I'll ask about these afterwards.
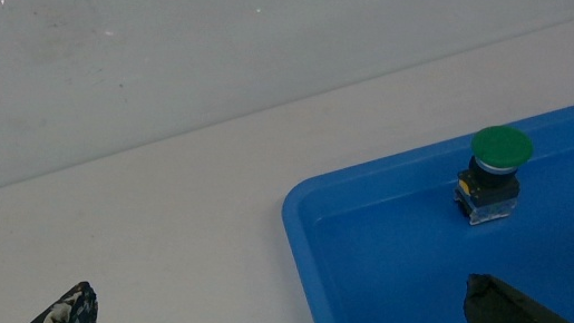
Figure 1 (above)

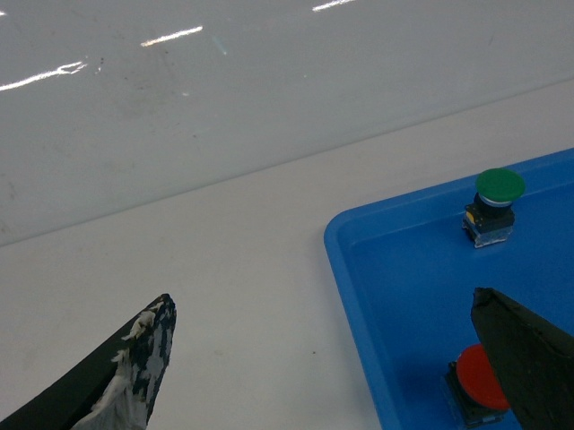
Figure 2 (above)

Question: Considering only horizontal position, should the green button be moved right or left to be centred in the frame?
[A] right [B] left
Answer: [B] left

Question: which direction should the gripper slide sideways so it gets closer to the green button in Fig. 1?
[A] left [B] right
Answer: [B] right

